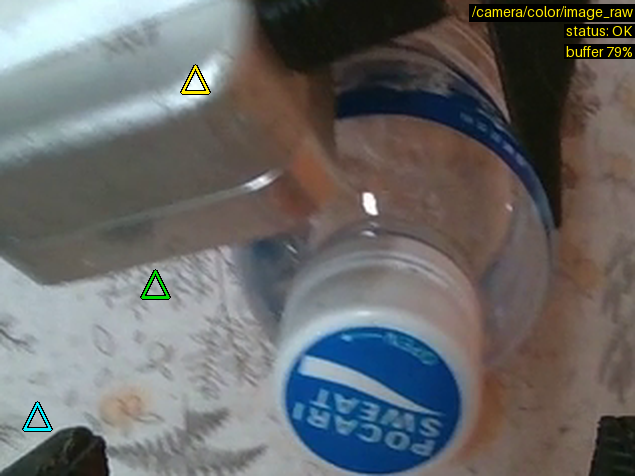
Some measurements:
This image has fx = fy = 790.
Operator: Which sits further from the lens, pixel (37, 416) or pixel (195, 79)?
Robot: pixel (37, 416)
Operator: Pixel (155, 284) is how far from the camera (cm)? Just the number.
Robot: 27.3
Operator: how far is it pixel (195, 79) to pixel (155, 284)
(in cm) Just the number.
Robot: 21.3
